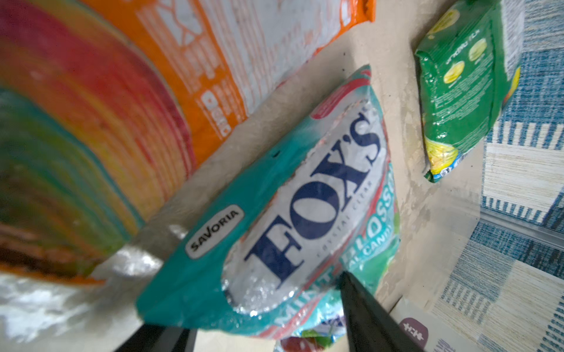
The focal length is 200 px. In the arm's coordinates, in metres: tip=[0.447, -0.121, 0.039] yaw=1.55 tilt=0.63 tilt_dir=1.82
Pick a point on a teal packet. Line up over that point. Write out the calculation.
Teal packet: pixel (305, 198)
Going straight down, the gripper lands at: (269, 283)
Error right in the image: about 0.008 m
Error up in the image: about 0.044 m
Image right, in the arm's axes = (cos(yaw), sin(yaw)) = (cos(1.55), sin(1.55)) = (0.021, 1.000)
Image up, in the arm's axes = (-sin(yaw), cos(yaw)) = (-1.000, 0.021)
Move = error right * image right + error up * image up = 0.008 * (0.021, 1.000) + 0.044 * (-1.000, 0.021) = (-0.044, 0.009) m
New position = tip + move = (0.447, -0.121) + (-0.044, 0.009) = (0.403, -0.112) m
Distance to move = sqrt((-0.044)^2 + 0.009^2) = 0.045 m
Lined up before moving (within 0.02 m)? 0.045 >= 0.02, so no
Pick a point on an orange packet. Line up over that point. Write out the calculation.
Orange packet: pixel (213, 76)
Going straight down, the gripper lands at: (269, 283)
Error right in the image: about -0.022 m
Error up in the image: about 0.084 m
Image right, in the arm's axes = (cos(yaw), sin(yaw)) = (cos(1.55), sin(1.55)) = (0.021, 1.000)
Image up, in the arm's axes = (-sin(yaw), cos(yaw)) = (-1.000, 0.021)
Move = error right * image right + error up * image up = -0.022 * (0.021, 1.000) + 0.084 * (-1.000, 0.021) = (-0.084, -0.020) m
New position = tip + move = (0.447, -0.121) + (-0.084, -0.020) = (0.363, -0.141) m
Distance to move = sqrt((-0.084)^2 + (-0.020)^2) = 0.086 m
Lined up before moving (within 0.02 m)? 0.086 >= 0.02, so no
